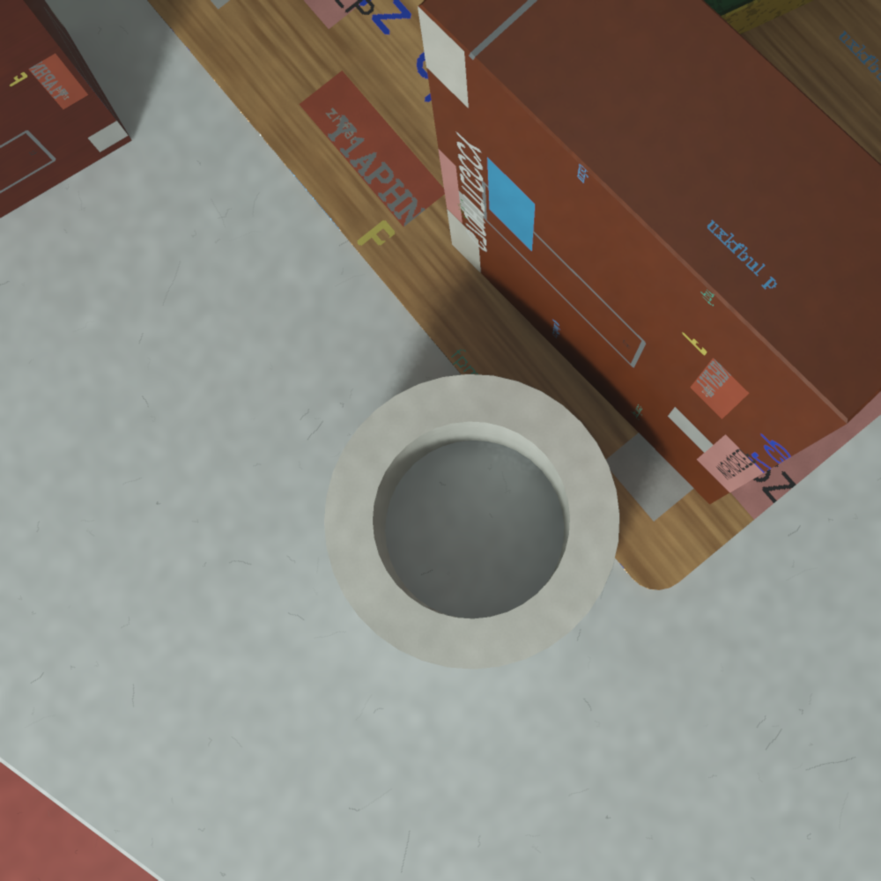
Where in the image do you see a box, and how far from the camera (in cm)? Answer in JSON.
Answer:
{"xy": [664, 219], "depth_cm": 30.7}

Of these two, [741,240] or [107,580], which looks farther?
[107,580]

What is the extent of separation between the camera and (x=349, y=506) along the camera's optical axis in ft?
1.507

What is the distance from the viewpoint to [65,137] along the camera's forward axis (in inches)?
20.04

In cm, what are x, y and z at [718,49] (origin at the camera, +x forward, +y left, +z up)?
(31.3, -7.3, 10.3)

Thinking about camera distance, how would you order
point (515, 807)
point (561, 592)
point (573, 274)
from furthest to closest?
point (515, 807) > point (561, 592) > point (573, 274)

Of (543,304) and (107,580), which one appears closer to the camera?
(543,304)

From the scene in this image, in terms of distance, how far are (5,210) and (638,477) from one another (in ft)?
1.004

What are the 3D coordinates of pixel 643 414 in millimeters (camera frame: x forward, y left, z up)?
(471, -81, 10)

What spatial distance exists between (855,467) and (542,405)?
0.471ft

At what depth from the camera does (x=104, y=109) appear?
0.506 meters

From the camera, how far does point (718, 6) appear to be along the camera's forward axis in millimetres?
495

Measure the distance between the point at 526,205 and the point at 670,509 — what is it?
0.566 feet

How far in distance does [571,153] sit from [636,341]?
0.101 meters

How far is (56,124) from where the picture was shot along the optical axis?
0.497 meters

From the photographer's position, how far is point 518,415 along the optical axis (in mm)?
461

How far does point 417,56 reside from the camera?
537mm

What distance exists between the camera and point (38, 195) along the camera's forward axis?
53.8 centimetres
